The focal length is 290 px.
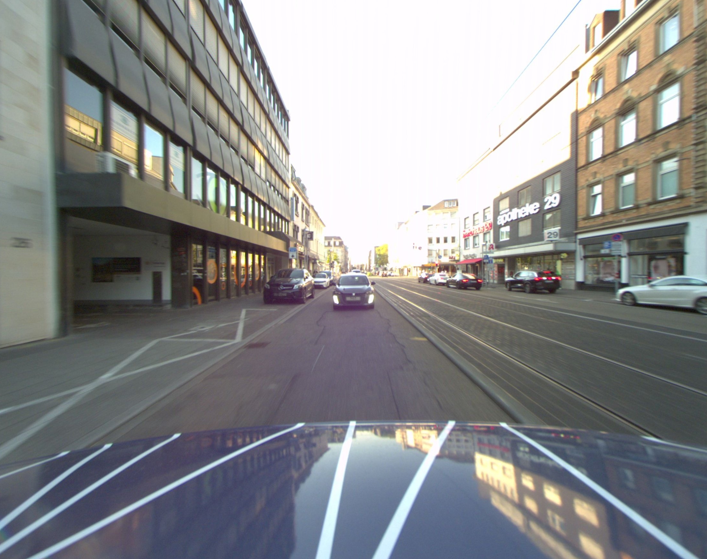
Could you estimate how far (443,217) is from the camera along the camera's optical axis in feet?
235

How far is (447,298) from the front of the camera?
53.8 ft

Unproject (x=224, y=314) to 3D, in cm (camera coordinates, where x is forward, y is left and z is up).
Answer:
(1131, 499, -135)

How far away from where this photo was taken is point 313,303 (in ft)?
50.7

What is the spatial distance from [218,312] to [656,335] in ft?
44.7

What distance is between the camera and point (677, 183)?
1481 cm

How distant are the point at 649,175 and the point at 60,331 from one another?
26144 mm

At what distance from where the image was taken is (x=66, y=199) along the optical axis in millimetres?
6397

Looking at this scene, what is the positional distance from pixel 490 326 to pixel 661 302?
9.17 m

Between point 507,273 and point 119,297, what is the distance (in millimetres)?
32894

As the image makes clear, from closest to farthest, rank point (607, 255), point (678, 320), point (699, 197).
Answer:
1. point (678, 320)
2. point (699, 197)
3. point (607, 255)

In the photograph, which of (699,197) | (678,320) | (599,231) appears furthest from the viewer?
(599,231)

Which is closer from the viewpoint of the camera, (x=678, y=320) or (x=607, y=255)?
(x=678, y=320)

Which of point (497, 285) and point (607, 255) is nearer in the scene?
point (607, 255)

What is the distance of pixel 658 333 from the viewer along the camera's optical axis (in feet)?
24.3

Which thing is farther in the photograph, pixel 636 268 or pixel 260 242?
pixel 636 268

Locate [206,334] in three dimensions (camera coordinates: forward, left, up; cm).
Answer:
(802, 402, -149)

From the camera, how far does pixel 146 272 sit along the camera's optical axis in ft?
38.4

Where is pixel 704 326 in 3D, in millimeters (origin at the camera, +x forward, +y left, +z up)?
(9146, -10916, -1451)

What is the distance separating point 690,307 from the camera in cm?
1084

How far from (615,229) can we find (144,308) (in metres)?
26.0

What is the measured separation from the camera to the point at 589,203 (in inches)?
809

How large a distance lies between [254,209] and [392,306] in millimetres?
11981
